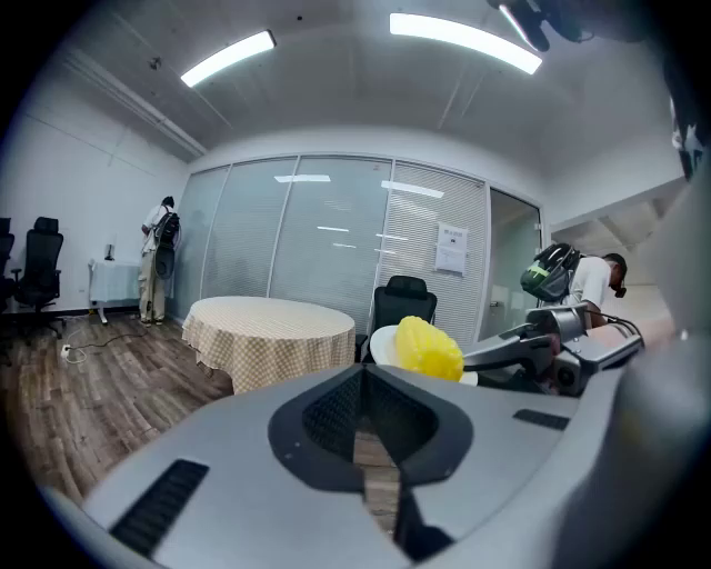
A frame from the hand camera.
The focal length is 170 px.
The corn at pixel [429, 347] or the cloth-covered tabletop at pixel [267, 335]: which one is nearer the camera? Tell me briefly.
Going with the corn.
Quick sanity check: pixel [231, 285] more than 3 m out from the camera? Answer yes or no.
No
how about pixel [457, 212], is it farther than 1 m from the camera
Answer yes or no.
Yes
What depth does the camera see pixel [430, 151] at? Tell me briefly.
Pixel [430, 151] sits about 1.55 m away.
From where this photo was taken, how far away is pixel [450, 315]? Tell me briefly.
About 1.52 m.
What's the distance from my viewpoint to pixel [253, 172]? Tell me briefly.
Maybe 1.68 m.
